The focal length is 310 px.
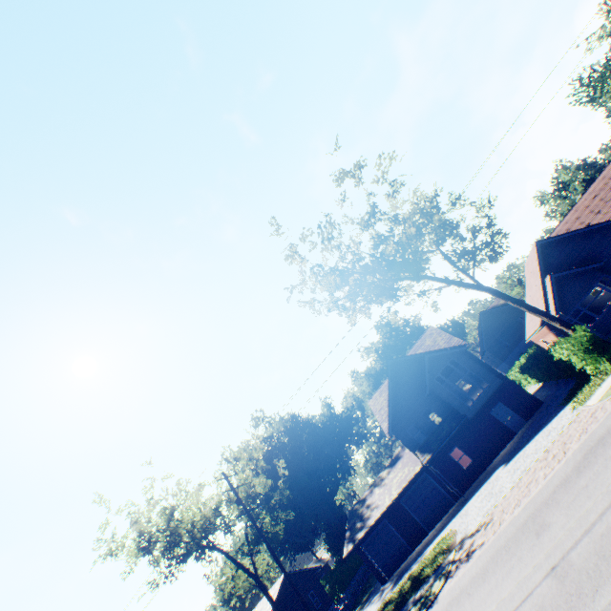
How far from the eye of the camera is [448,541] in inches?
736

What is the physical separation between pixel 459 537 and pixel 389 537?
37.8 ft

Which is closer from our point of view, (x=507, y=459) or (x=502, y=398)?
(x=507, y=459)

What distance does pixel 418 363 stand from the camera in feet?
94.5

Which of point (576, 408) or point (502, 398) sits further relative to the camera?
point (502, 398)

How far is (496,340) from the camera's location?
52.9m

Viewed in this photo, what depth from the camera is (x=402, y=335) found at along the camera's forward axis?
236 feet

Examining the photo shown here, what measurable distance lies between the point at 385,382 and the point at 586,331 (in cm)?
2047

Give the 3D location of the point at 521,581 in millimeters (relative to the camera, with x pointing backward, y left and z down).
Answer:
(-9109, -6448, 8241)

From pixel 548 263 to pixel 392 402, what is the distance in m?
18.1

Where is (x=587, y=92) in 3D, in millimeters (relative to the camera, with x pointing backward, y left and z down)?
(-24578, -22696, -17166)

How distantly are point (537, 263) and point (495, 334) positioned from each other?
1232 inches

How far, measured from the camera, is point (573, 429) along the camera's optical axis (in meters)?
14.3

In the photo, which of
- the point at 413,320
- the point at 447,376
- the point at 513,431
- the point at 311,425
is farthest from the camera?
the point at 413,320

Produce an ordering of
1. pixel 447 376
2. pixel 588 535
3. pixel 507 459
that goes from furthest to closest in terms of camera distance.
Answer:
pixel 447 376 → pixel 507 459 → pixel 588 535

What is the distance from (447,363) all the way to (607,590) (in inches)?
839

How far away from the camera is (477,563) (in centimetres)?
1265

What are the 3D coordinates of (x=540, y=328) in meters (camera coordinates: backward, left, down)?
(-27.05, -20.83, 2.07)

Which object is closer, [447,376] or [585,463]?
[585,463]

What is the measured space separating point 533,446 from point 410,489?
12.3 meters

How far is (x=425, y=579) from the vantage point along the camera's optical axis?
55.7 ft

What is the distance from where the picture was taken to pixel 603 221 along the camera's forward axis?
2623 cm

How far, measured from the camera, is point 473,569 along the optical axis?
1265 centimetres
